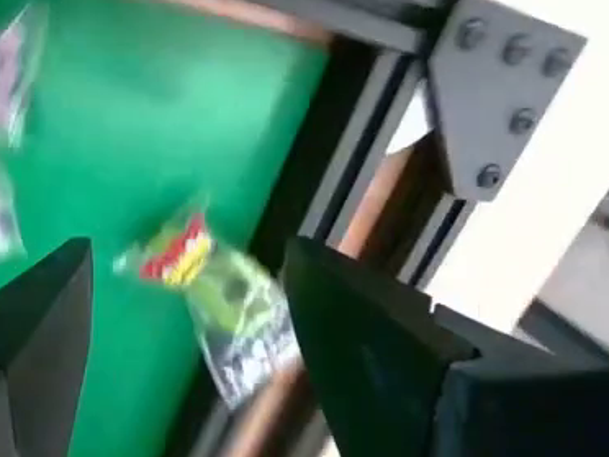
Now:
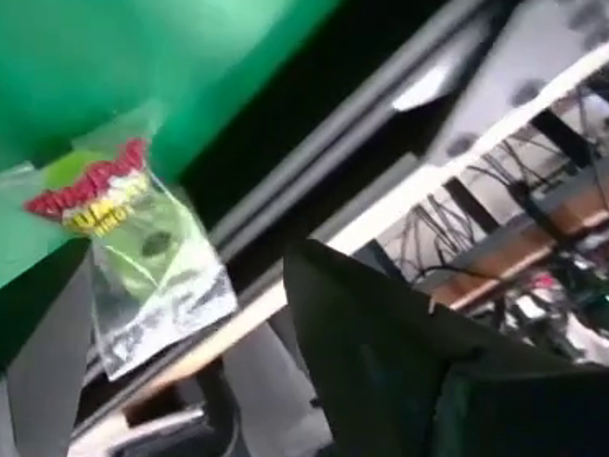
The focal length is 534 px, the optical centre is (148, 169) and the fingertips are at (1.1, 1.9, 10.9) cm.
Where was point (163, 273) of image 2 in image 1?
[242, 308]
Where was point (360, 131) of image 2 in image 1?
[370, 173]
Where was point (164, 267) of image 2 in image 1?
[241, 305]
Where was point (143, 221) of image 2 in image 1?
[217, 273]
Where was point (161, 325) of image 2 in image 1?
[254, 352]
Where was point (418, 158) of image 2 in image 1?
[452, 194]
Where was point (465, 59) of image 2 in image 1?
[427, 103]
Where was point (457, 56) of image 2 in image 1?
[420, 102]
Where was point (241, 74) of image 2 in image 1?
[263, 159]
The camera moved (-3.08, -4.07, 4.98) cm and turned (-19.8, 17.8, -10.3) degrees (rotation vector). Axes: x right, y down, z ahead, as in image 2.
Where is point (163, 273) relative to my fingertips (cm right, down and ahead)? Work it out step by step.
In image 1: (242, 308)
Lens distortion: small
With the camera's turn undone = (242, 308) rotated by (19.8, -17.8, 10.3) degrees = (65, 119)
Parallax in y = 119 - 273 = -154 px
Pixels from centre = 119 - 169 = -50 px
Depth = (focal length × move down - pixels from centre × move ahead) / parallax = (534 × (-4.07) - (-50) × 4.98) / (-154) = (-2173.38 - (-249)) / (-154) = -1924.38 / (-154) = 12.5 cm
Right of the camera = (x - centre x) × depth / focal length = (163 - 148) × 12.5 / 534 = 0.4 cm
Down from the camera = (y - centre y) × depth / focal length = (273 - 169) × 12.5 / 534 = 2.4 cm
Offset = (right, down, depth) - fingertips = (0.4, 2.4, 12.5) - (1.1, 1.9, 10.9) = (-0.7, 0.5, 1.6) cm
Would the fingertips close on that exact spot? maybe
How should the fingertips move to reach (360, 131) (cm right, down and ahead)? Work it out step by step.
In image 1: (370, 173)
Lens distortion: small
With the camera's turn undone = (370, 173) rotated by (19.8, -17.8, 10.3) degrees = (210, 13)
Parallax in x = 210 - 360 = -150 px
Pixels from centre = 210 - 148 = 62 px
Depth = (focal length × move right - pixels from centre × move ahead) / parallax = (534 × (-3.08) - 62 × 4.98) / (-150) = (-1644.72 - 308.76) / (-150) = -1953.48 / (-150) = 13.0 cm
Right of the camera = (x - centre x) × depth / focal length = (360 - 148) × 13.0 / 534 = 5.2 cm
Down from the camera = (y - centre y) × depth / focal length = (131 - 169) × 13.0 / 534 = -0.9 cm
Offset = (right, down, depth) - fingertips = (5.2, -0.9, 13.0) - (1.1, 1.9, 10.9) = (4.1, -2.8, 2.1) cm
Would the fingertips close on that exact spot? no
